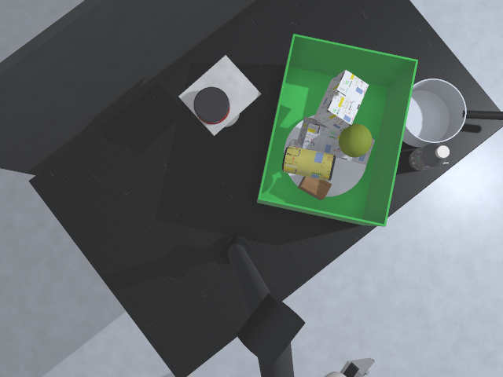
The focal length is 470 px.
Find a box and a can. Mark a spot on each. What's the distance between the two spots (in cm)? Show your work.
Box: pixel (341, 101), depth ≈ 107.7 cm
Can: pixel (308, 163), depth ≈ 111.3 cm
Gap in the image plane ≈ 15.9 cm
Depth gap = 111.3 − 107.7 = 3.6 cm
Distance = √(gap in the image plane² + depth gap²) = √(15.9² + 3.6²) = 16.3 cm
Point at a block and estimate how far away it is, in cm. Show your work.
Location: (314, 187)
Edge pixels: (302, 179), (327, 193)
Size in the image = √((327 − 302)² + (193 − 179)²) = 29 px
Actual size ≈ 7.6 cm
Distance = focal length × actual size / size in the image = 470 × 7.6 / 29 = 123.2 cm
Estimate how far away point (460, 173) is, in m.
1.968
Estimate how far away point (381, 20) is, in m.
1.330
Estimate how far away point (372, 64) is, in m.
1.170
